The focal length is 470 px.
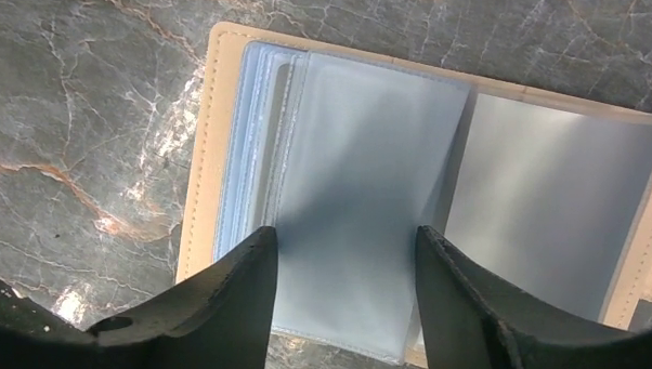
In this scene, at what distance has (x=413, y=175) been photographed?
0.15 metres

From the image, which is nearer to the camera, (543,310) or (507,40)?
(543,310)

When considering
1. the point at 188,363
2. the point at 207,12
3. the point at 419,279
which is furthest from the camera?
the point at 207,12

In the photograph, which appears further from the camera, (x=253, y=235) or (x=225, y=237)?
(x=225, y=237)

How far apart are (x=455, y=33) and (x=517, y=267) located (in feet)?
0.26

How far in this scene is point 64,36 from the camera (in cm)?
15.8

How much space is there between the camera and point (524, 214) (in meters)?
0.15

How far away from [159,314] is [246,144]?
0.266ft

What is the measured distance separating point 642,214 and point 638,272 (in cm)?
2.3

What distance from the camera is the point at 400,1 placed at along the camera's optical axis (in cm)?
14.8

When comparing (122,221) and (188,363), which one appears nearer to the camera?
(188,363)

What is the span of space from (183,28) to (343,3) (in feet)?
0.17

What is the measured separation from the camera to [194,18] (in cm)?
15.4

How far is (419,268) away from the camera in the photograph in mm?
133

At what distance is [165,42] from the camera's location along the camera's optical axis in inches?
6.14

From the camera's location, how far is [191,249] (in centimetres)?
16.8

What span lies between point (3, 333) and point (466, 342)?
68 millimetres

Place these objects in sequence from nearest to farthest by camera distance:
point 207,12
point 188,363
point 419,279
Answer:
point 188,363
point 419,279
point 207,12

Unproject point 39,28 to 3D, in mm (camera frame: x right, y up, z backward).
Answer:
(-95, 52, -158)

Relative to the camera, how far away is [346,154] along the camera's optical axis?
14.6 cm

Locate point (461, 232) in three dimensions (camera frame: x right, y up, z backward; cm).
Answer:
(4.5, -1.6, -15.3)

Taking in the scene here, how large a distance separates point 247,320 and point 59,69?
0.12 m

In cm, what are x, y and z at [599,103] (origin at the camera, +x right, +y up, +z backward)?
(9.0, 2.7, -14.9)
